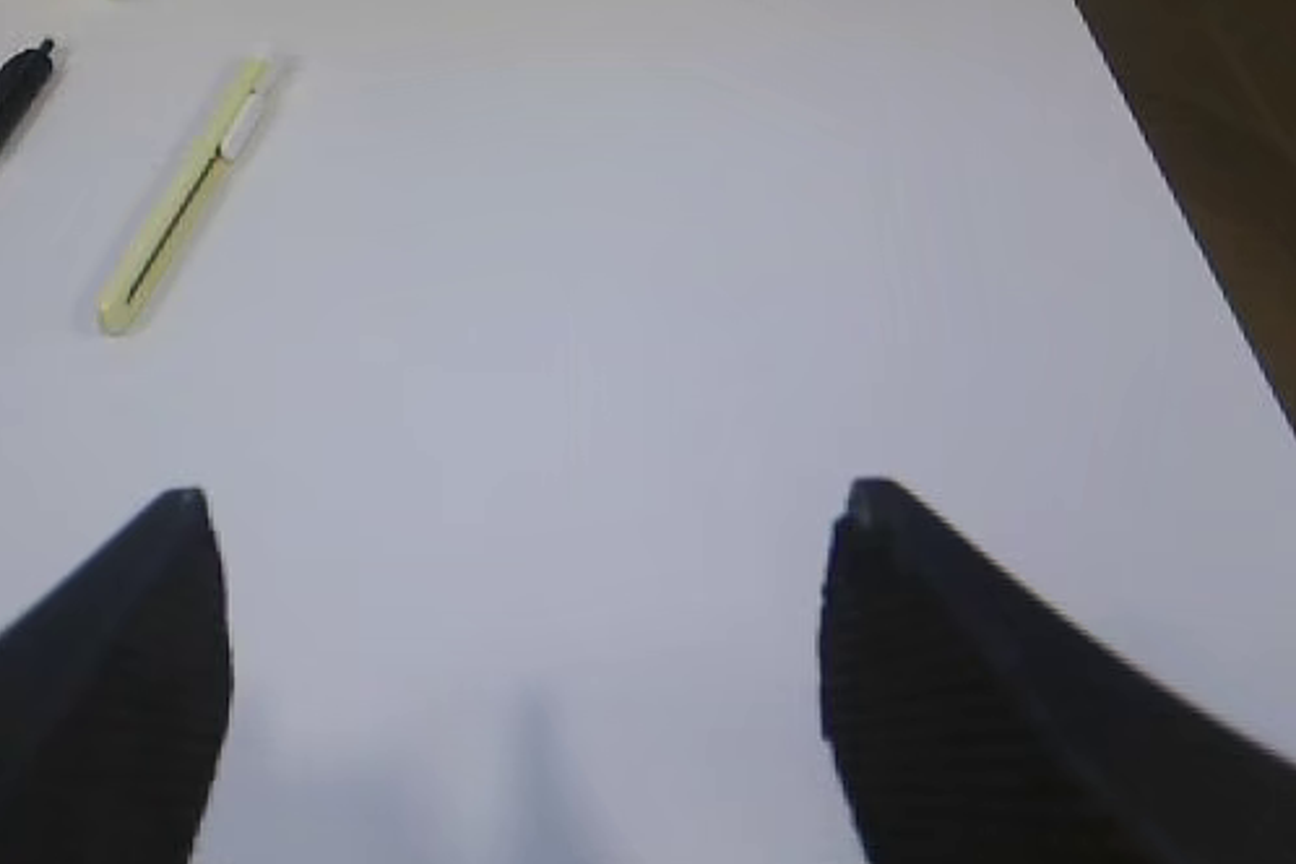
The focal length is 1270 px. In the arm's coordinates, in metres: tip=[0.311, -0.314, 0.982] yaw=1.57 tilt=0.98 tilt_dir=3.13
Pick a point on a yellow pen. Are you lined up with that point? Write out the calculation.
Yellow pen: pixel (240, 113)
Spot straight below the gripper: (497, 844)
Gap right in the picture ≈ -0.086 m
Gap up in the picture ≈ 0.233 m
Picture right, in the arm's axes = (cos(yaw), sin(yaw)) = (cos(1.57), sin(1.57)) = (0.001, 1.000)
Picture up, in the arm's axes = (-sin(yaw), cos(yaw)) = (-1.000, 0.001)
Move = gap right × picture right + gap up × picture up = -0.086 × (0.001, 1.000) + 0.233 × (-1.000, 0.001) = (-0.233, -0.086) m
Target = tip + move = (0.311, -0.314) + (-0.233, -0.086) = (0.078, -0.400) m
Length of the move = √((-0.233)² + (-0.086)²) = 0.248 m
Lined up (within 0.02 m)? 0.248 ≥ 0.02, so no
